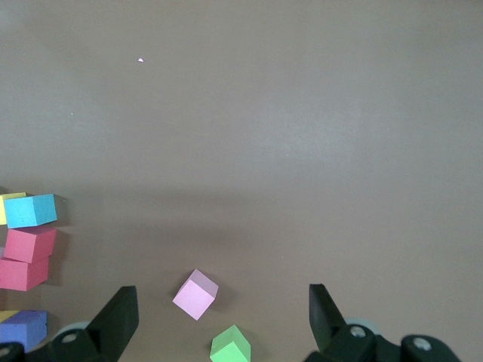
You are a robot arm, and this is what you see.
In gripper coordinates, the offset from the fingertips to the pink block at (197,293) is 3.0 in to the left, 8.0 in down and 15.1 in forward.
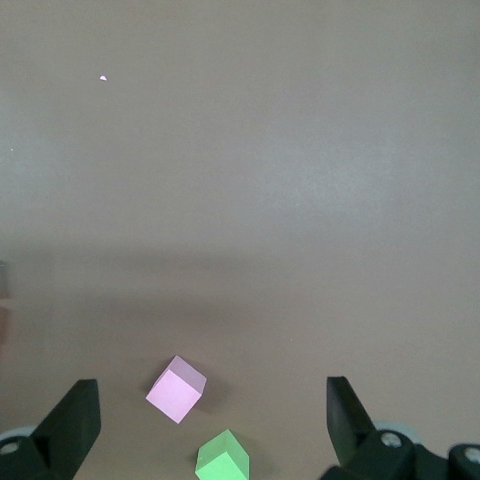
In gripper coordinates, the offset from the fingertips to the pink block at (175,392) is 3.2 in to the left, 8.2 in down and 15.2 in forward.
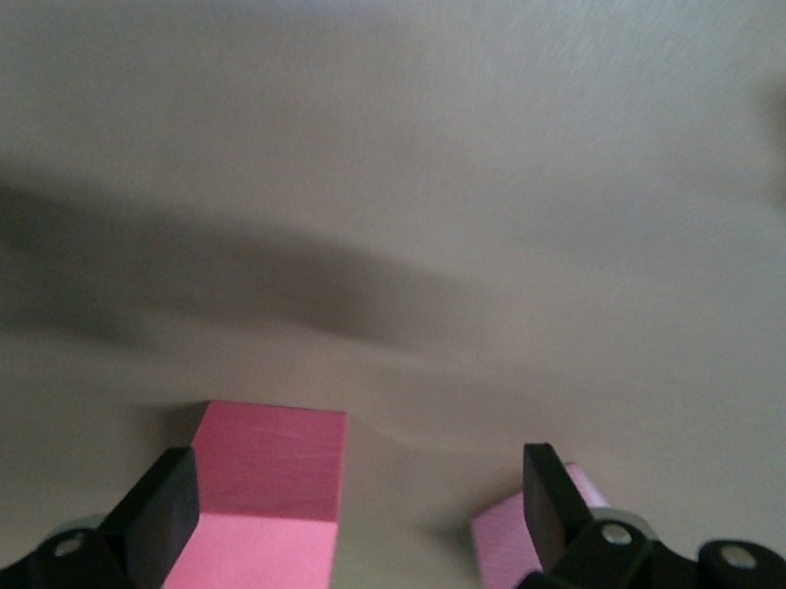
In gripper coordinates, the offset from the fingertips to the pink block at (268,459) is 1.5 in to the left, 1.0 in down and 1.7 in forward.
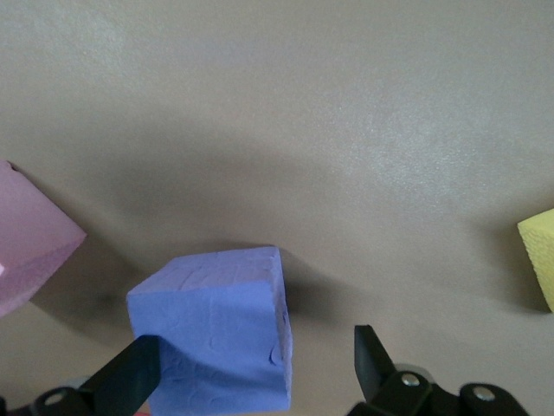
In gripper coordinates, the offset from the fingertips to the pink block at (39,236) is 4.3 in to the left, 1.8 in up and 0.4 in forward.
